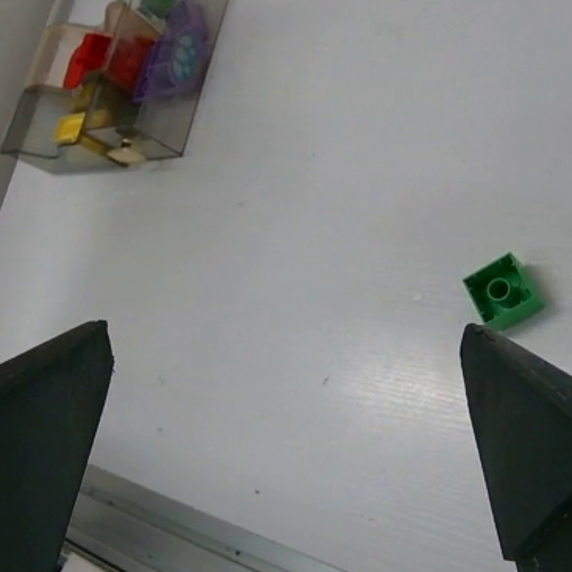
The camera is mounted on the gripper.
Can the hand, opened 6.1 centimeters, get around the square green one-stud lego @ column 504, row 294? Yes.
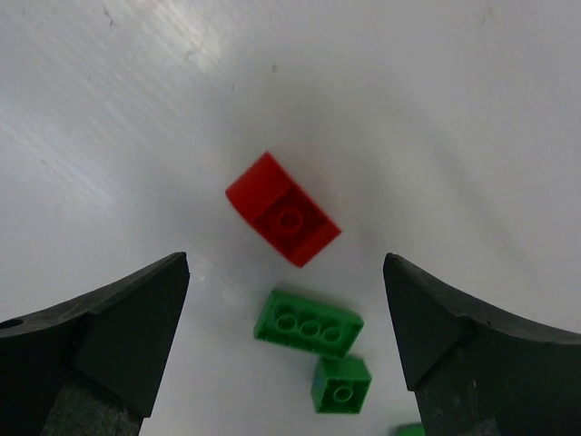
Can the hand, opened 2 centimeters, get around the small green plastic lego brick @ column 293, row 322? No.
